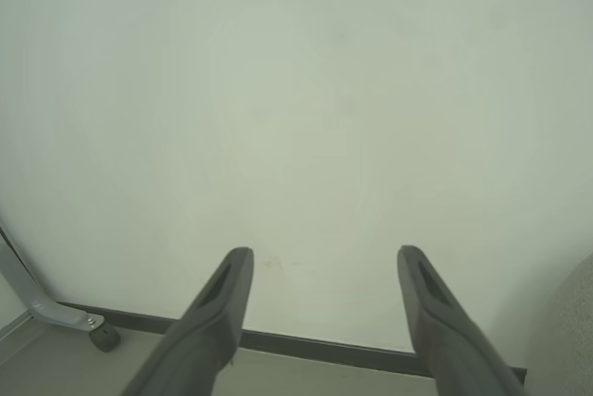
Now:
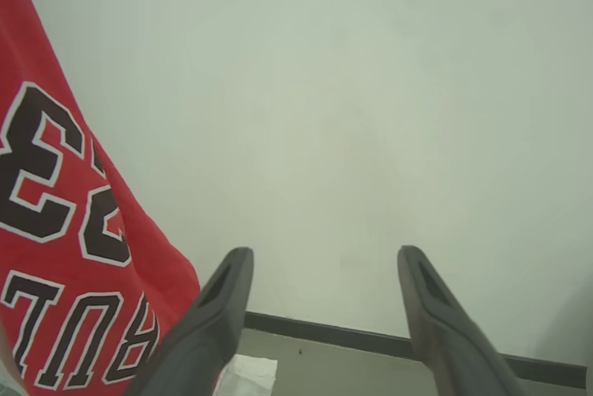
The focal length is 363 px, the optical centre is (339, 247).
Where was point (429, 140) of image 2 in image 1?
[345, 126]
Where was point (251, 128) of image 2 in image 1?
[152, 114]
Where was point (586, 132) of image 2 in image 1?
[515, 114]
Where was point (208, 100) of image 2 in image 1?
[101, 83]
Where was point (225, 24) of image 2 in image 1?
out of view
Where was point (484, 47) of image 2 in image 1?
[396, 14]
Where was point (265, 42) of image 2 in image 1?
[153, 13]
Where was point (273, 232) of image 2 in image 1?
[191, 232]
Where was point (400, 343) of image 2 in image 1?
[339, 348]
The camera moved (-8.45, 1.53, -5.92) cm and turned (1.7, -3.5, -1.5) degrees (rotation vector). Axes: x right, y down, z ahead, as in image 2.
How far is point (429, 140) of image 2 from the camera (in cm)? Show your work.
Same point in image 1: (345, 126)
Lens distortion: small
Without the rotation = (345, 126) rotated by (-1.7, 3.5, 1.5) degrees = (370, 138)
Disparity in x = 370 - 429 = -59 px
Pixels from centre = 370 - 339 = 31 px
Depth = (focal length · move right - pixels from centre · move ahead) / disparity = (363 · (-8.45) - 31 · (-5.92)) / (-59) = (-3067.35 - (-183.52)) / (-59) = -2883.83 / (-59) = 48.9 cm
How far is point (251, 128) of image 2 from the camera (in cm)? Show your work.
Same point in image 1: (152, 114)
Lens distortion: small
Without the rotation = (152, 114) rotated by (-1.7, 3.5, 1.5) degrees = (184, 125)
Disparity in x = 184 - 251 = -67 px
Pixels from centre = 184 - 339 = -155 px
Depth = (focal length · move right - pixels from centre · move ahead) / disparity = (363 · (-8.45) - (-155) · (-5.92)) / (-67) = (-3067.35 - 917.6) / (-67) = -3984.95 / (-67) = 59.5 cm
